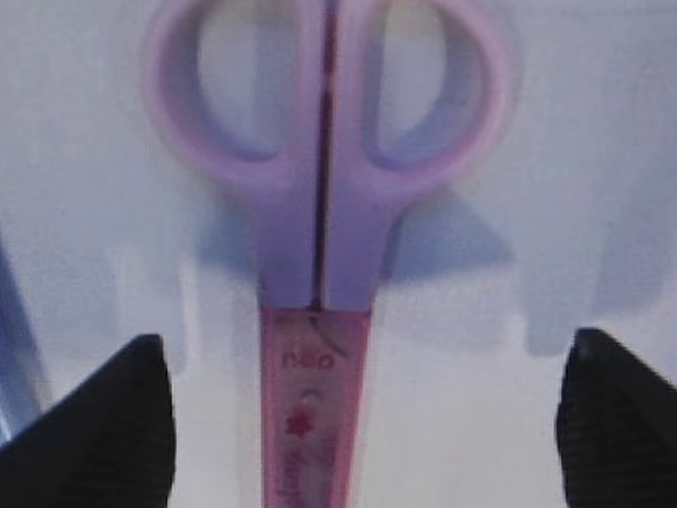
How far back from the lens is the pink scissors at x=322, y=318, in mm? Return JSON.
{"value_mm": 125}
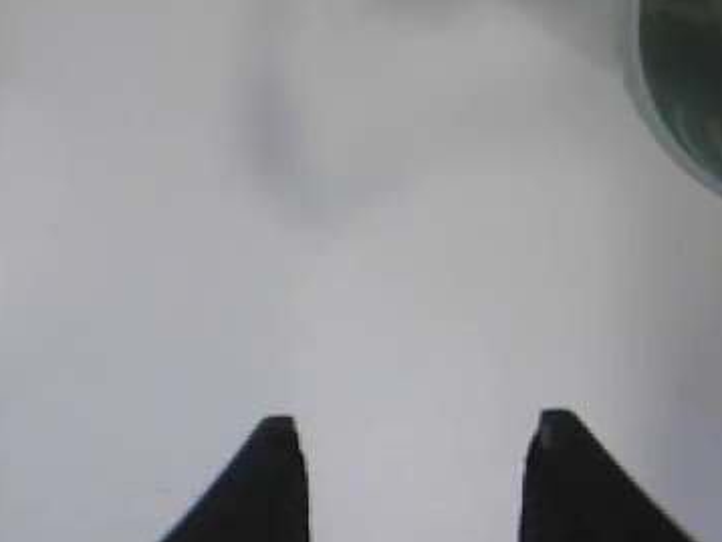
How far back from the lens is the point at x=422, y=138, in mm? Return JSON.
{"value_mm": 270}
